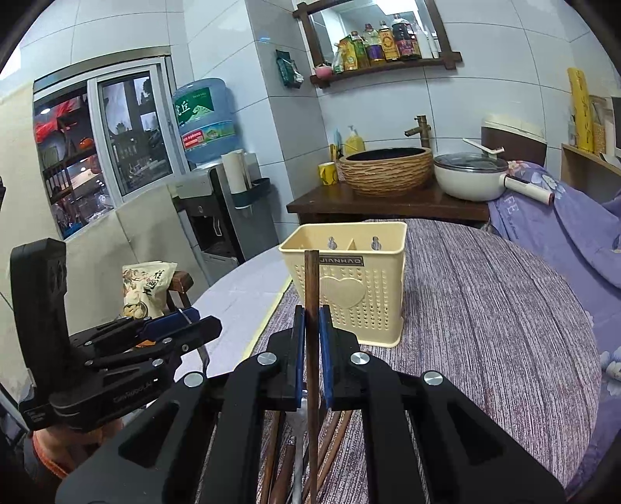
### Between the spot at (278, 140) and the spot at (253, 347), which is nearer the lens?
the spot at (253, 347)

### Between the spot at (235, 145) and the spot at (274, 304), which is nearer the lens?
the spot at (274, 304)

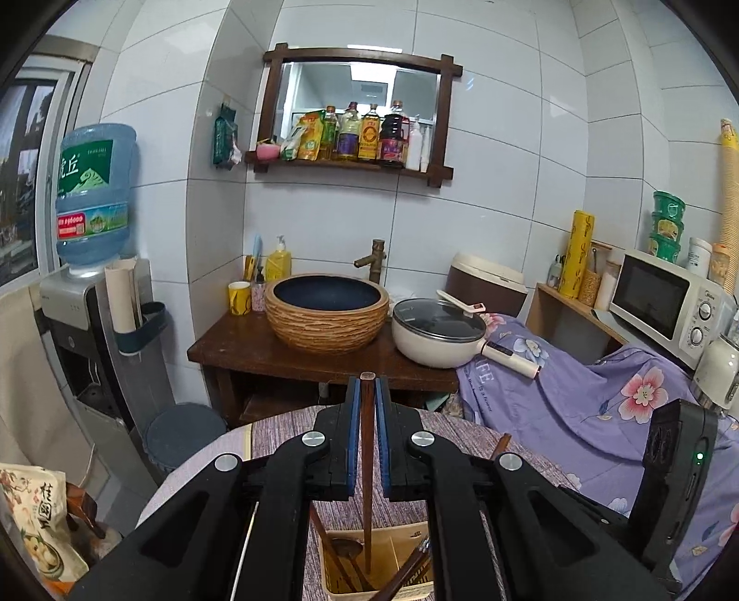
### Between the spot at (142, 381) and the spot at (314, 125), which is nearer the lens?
the spot at (142, 381)

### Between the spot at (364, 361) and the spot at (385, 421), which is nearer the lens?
the spot at (385, 421)

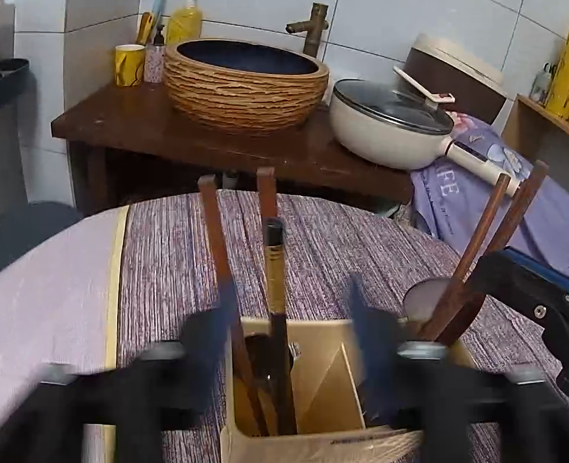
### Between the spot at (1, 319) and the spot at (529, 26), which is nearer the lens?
the spot at (1, 319)

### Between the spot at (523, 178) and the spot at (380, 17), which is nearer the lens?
the spot at (523, 178)

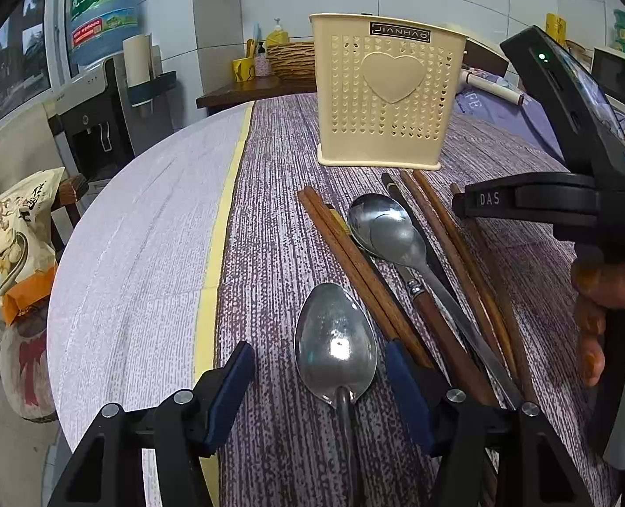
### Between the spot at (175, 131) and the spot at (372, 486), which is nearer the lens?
the spot at (372, 486)

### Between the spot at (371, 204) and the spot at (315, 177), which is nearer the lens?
the spot at (371, 204)

